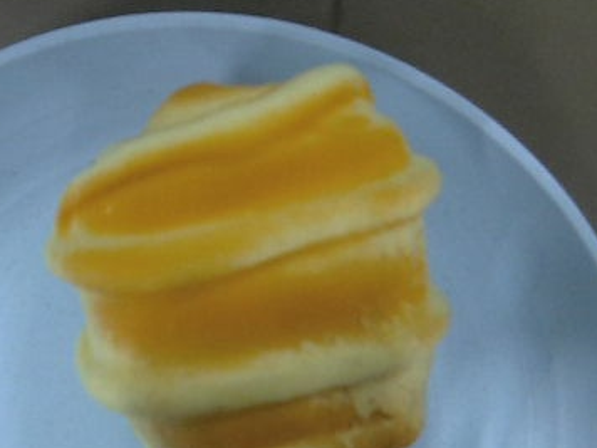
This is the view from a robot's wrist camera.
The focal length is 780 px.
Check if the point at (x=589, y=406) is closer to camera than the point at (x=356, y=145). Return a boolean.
False
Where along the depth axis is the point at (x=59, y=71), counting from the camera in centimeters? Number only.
15.9
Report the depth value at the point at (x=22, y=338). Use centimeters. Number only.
18.6
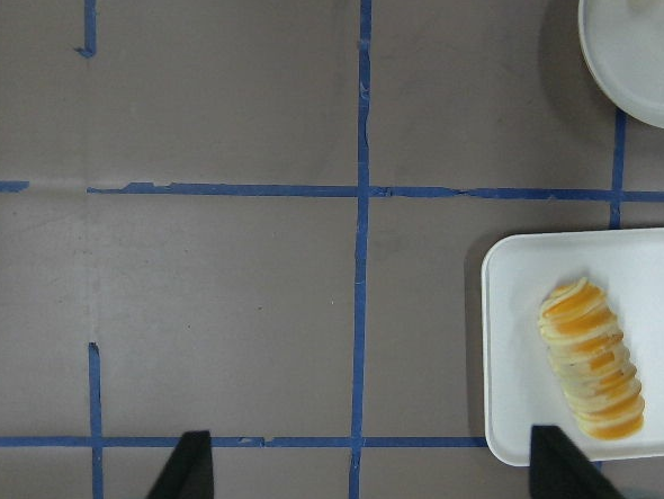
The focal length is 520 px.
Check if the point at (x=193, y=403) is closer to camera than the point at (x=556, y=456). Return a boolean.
False
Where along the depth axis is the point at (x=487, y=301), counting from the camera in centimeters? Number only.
48.9
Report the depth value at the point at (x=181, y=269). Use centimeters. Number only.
47.6
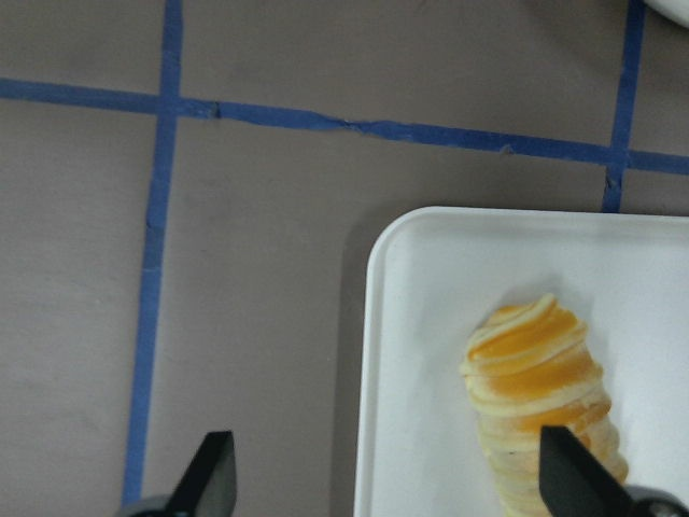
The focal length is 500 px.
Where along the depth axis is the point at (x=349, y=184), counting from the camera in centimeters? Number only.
25.8
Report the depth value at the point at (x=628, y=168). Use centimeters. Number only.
26.5
